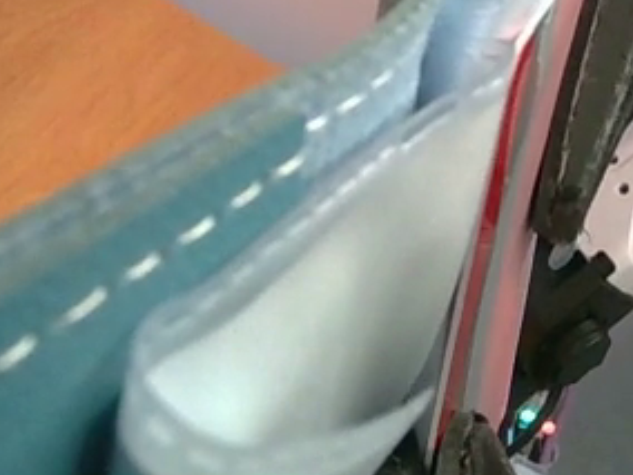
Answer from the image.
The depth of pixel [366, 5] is 72.5 cm.
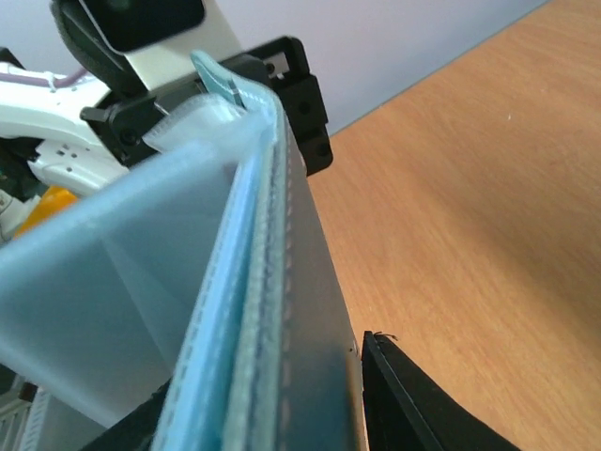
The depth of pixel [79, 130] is 31.0 cm.
